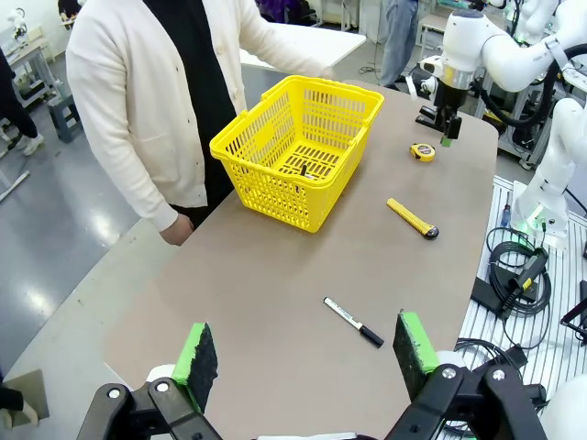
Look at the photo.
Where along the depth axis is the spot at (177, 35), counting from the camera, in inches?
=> 22.1
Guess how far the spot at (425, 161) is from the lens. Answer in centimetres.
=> 85.0
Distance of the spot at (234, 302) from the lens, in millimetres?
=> 619
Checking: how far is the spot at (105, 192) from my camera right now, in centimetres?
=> 216.5
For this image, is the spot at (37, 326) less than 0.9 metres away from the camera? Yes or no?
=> No.
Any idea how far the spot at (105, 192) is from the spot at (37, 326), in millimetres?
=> 1087
